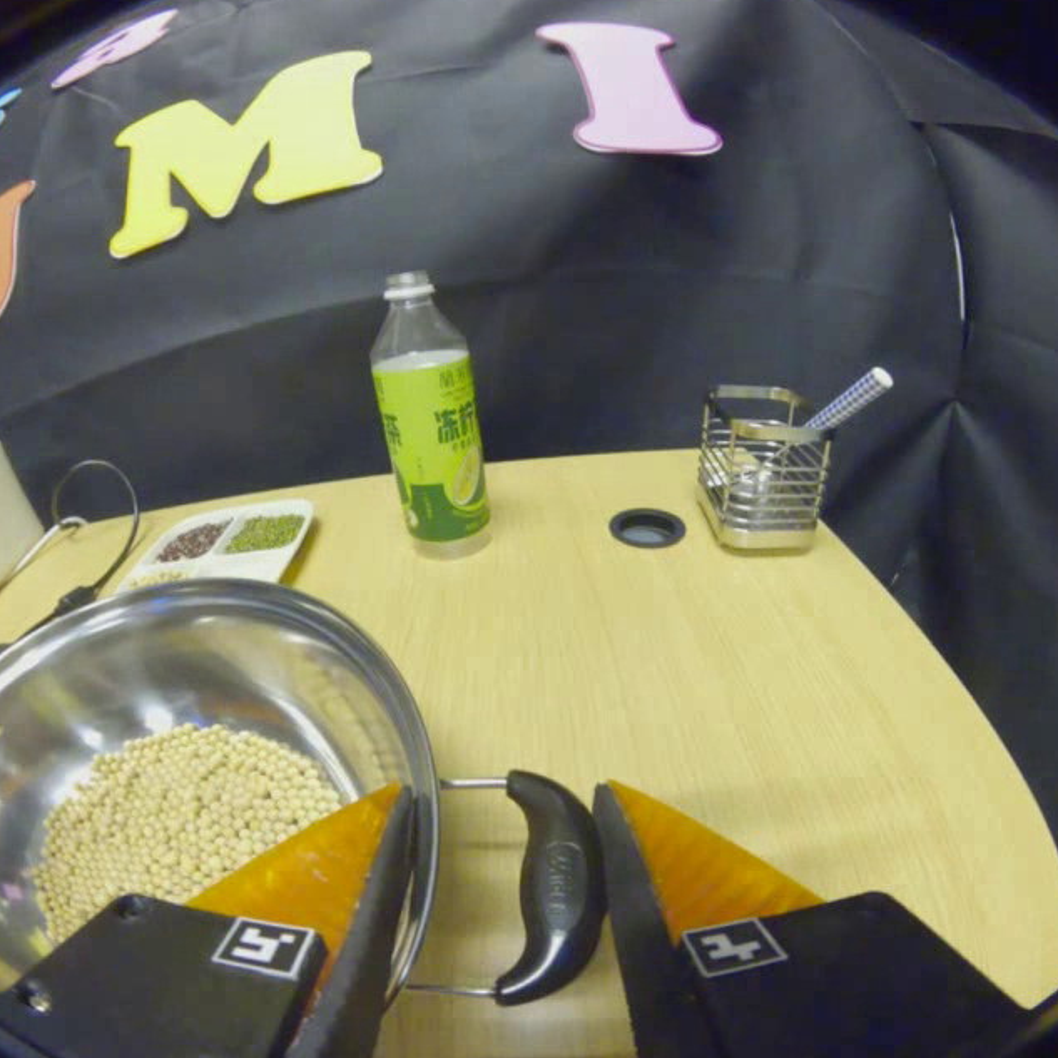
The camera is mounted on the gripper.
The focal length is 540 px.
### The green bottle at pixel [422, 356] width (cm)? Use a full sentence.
The real width of the green bottle at pixel [422, 356] is roughly 5.8 centimetres.

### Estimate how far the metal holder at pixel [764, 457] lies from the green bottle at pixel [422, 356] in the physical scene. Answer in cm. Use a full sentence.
The Euclidean distance from the green bottle at pixel [422, 356] to the metal holder at pixel [764, 457] measures 22.2 centimetres.

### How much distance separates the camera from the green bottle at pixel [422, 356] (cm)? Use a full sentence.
The range from the camera to the green bottle at pixel [422, 356] is 29.0 centimetres.

